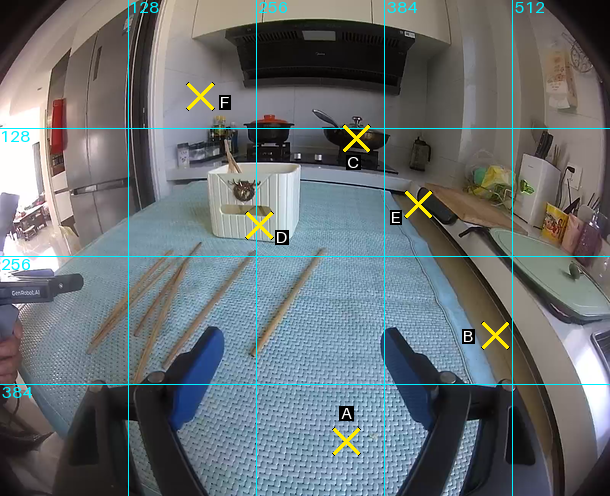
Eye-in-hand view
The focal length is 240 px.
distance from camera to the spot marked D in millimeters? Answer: 403
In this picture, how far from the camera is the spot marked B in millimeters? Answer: 227
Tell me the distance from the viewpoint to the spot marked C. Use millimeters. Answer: 866
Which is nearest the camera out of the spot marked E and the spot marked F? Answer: spot marked E
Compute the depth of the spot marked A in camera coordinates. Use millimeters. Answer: 142
